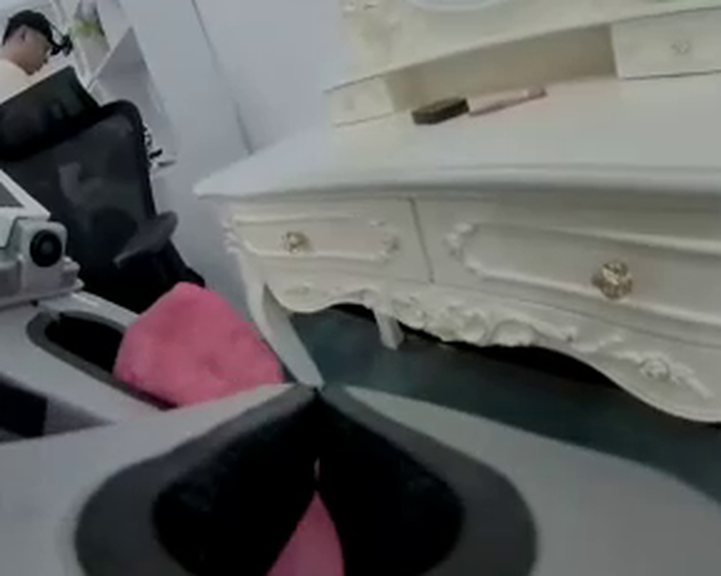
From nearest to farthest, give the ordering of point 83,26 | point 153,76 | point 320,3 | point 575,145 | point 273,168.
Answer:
1. point 575,145
2. point 273,168
3. point 320,3
4. point 153,76
5. point 83,26

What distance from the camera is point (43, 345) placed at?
0.123 meters

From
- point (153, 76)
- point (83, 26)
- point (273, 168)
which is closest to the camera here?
point (273, 168)

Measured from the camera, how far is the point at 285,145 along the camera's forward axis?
2.447 ft

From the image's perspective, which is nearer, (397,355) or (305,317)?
(397,355)

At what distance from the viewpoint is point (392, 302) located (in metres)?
0.544

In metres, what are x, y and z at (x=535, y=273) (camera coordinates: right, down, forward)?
(0.177, -0.010, 0.374)

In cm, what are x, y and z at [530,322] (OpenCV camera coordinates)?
(18.7, 4.3, 41.3)

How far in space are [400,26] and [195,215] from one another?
36.94 inches

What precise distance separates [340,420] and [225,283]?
4.509 ft

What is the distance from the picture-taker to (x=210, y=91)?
1.150 m

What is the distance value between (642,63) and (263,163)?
0.641 meters

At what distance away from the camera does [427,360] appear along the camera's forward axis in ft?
4.041

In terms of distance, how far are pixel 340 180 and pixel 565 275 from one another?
27.0 cm

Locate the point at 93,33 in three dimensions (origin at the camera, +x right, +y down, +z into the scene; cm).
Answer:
(-114.9, -104.8, 113.4)

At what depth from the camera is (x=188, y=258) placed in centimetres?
125.4

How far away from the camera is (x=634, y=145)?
0.859 feet

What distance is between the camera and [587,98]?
1.315ft

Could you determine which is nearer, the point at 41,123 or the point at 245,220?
the point at 245,220

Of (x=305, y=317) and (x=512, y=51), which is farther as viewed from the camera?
(x=305, y=317)

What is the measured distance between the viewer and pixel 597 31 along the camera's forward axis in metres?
0.401

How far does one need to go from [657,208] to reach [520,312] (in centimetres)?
19.5

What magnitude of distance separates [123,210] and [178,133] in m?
0.389
